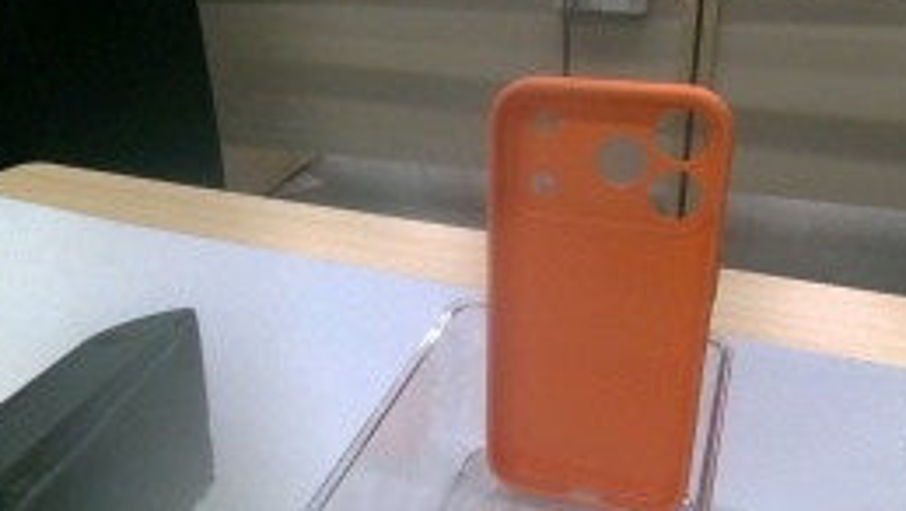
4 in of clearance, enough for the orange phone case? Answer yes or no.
yes
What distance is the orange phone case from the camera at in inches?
9.4 in
